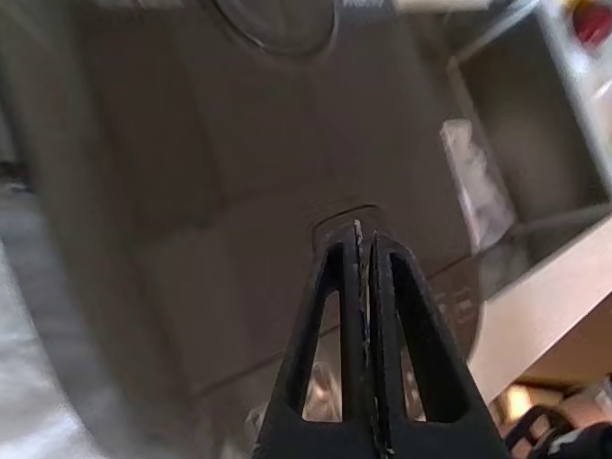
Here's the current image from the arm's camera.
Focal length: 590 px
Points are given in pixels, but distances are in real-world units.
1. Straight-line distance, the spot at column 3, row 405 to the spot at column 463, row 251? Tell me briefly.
Somewhere around 295 millimeters.
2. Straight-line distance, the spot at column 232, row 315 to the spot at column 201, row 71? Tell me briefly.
Somewhere around 108 millimeters.
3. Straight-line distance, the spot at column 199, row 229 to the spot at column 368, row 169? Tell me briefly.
Somewhere around 103 millimeters.
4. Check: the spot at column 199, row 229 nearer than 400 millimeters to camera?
yes
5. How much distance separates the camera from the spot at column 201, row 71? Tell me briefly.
Somewhere near 262 millimeters.
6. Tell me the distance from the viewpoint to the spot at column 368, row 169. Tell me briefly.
The depth is 311 millimeters.
